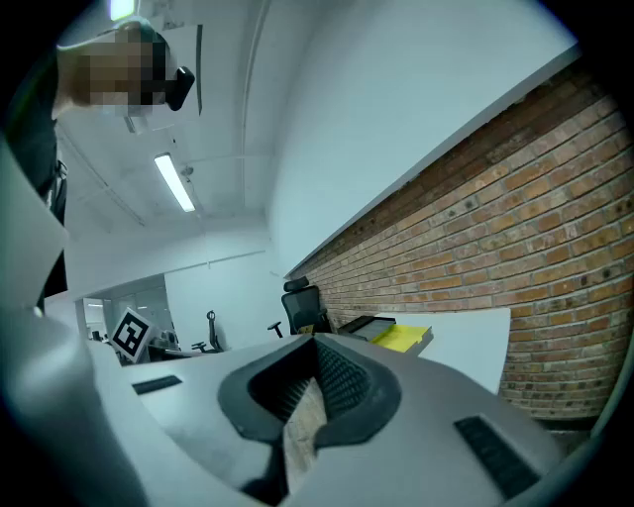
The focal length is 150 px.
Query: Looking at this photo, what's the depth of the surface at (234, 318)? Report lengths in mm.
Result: 2511mm or so.
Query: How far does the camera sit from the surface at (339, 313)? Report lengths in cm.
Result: Its depth is about 156.8cm.
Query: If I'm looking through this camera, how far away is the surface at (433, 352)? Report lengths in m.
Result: Somewhere near 0.388m.
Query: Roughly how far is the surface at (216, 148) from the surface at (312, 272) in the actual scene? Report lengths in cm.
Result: approx 213.4cm
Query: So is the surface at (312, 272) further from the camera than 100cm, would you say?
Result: yes
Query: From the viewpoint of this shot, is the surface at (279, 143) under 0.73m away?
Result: no
